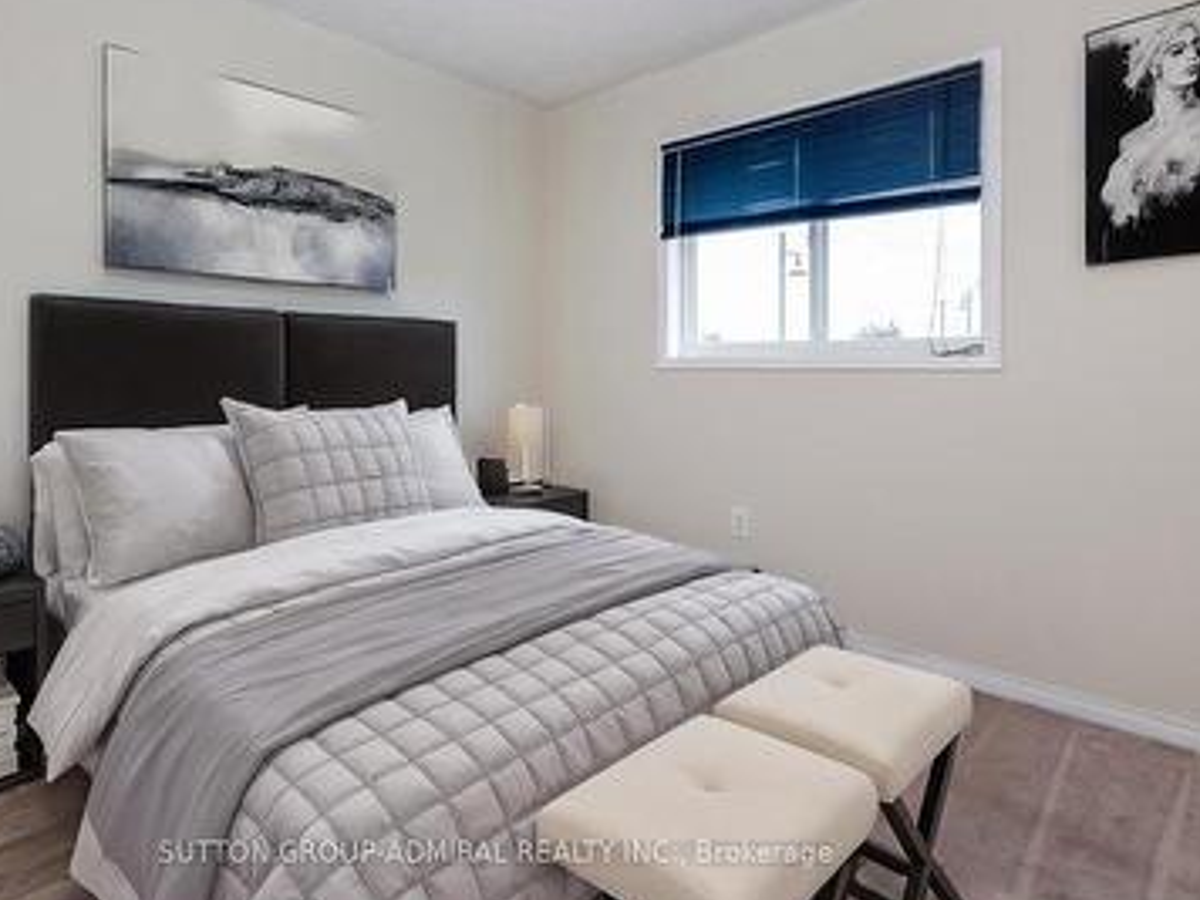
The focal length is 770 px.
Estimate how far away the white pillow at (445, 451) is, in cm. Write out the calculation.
Opposite edges: (425, 408), (460, 507)
Real size ≈ 37.3 cm
Apparent size = √((460 − 425)² + (507 − 408)²) = 105 px
Distance from the camera = focal length × real size ÷ apparent size = 770 × 37.3 ÷ 105 = 273.5 cm
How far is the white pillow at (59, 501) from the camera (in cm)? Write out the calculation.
Opposite edges: (56, 443), (63, 578)
Real size ≈ 38.3 cm
Apparent size = √((63 − 56)² + (578 − 443)²) = 135 px
Distance from the camera = focal length × real size ÷ apparent size = 770 × 38.3 ÷ 135 = 218.5 cm
